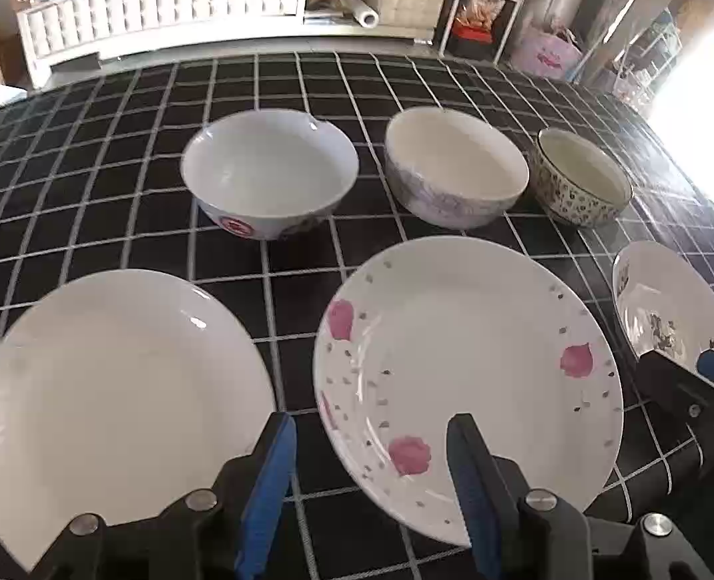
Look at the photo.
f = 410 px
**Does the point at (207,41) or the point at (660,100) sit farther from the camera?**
the point at (660,100)

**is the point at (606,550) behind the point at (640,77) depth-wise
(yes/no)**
no

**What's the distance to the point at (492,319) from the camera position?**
255 mm

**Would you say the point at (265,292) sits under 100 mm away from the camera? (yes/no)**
no

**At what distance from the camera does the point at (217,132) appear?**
264 mm

